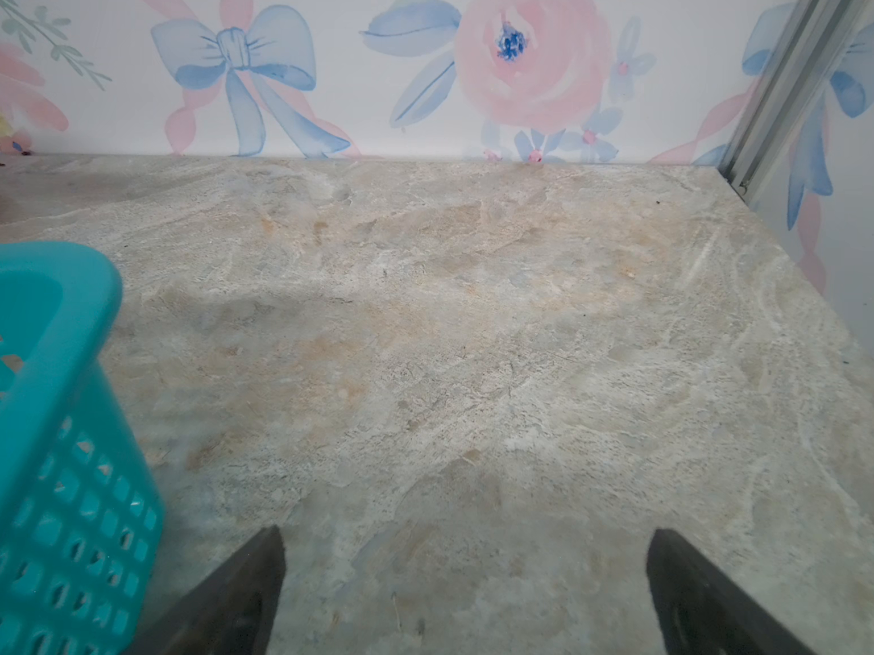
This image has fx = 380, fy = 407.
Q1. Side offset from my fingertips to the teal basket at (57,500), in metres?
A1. 0.118 metres to the left.

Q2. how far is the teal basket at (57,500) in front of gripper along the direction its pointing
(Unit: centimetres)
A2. Approximately 1.2 centimetres.

